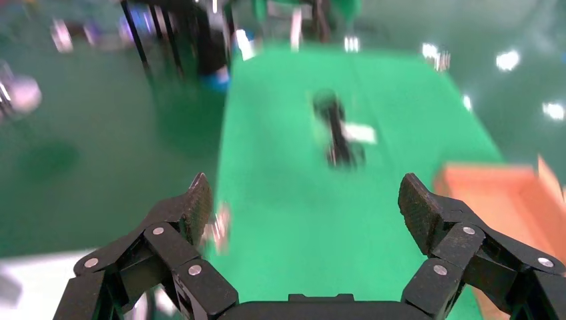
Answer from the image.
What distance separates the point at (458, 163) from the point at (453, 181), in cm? ~11.4 centimeters
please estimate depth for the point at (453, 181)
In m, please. ~0.535 meters
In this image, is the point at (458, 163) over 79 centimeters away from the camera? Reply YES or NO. NO
